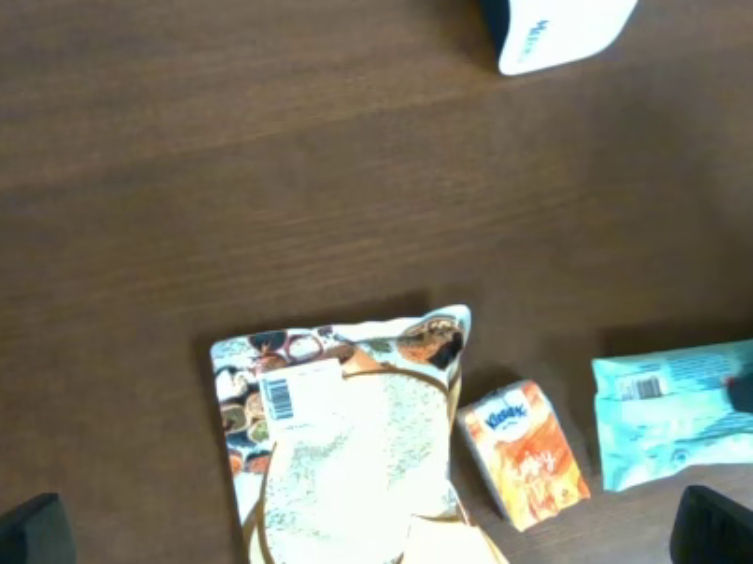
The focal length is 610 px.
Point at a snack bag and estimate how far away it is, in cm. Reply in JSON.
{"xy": [511, 426], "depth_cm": 34.9}
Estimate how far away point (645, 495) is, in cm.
38.0
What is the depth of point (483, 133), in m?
0.41
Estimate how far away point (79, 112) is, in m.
0.39
